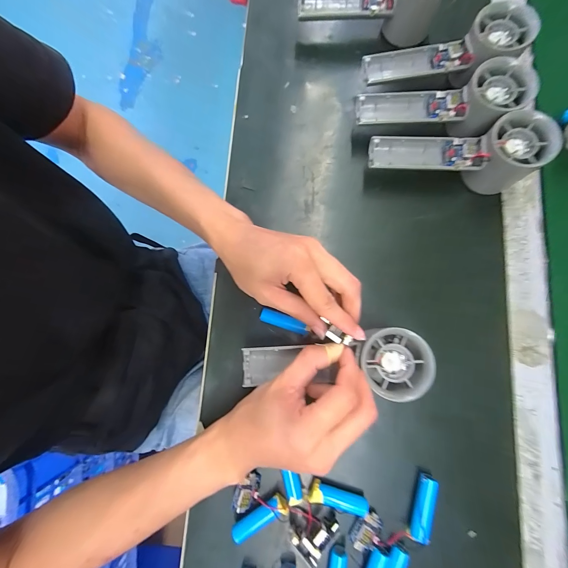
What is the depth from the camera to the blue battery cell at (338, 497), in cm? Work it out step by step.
Edges: (308, 489), (369, 507)
Actual size parallel to the image plane ≈ 5.7 cm
Apparent size = √((369 - 308)² + (507 - 489)²) = 64 px
Focal length ≈ 270 px
Depth = focal length · actual size / apparent size = 270 · 5.7 / 64 = 24.0 cm
